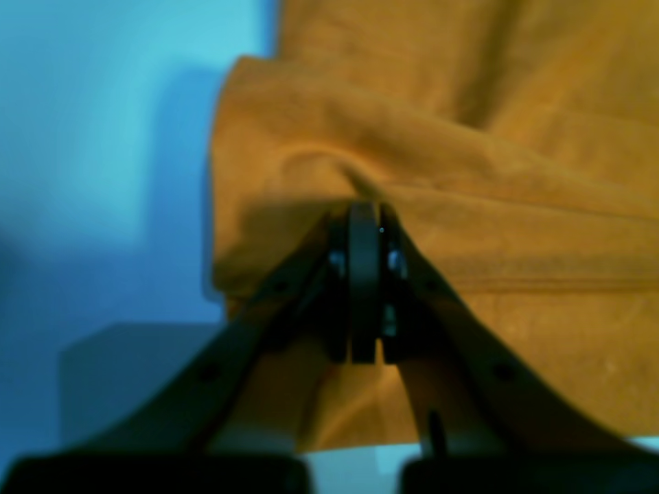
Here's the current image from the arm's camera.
> What's the distance to the t-shirt @ <530, 206> from the camera position, in cm? Just the number.
13.7
> The spot at <56, 236> — depth, in cm? Just the number.
13.8
> need distance the t-shirt @ <530, 206> to the spot at <211, 125>
I need it in cm. Just the number.
12.1
> how far apart the spot at <517, 42> and the spot at <103, 179>
I need it in cm. Just the number.
16.1
